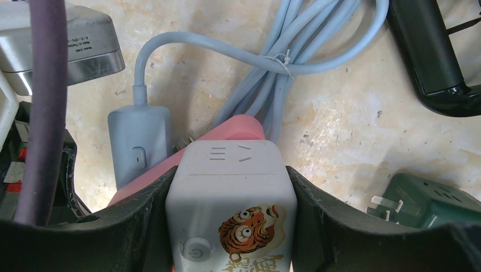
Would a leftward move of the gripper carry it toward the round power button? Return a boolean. true
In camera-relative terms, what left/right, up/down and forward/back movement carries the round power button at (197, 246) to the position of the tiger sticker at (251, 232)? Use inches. right: 0.9 in / up: 0.3 in / back: 0.0 in
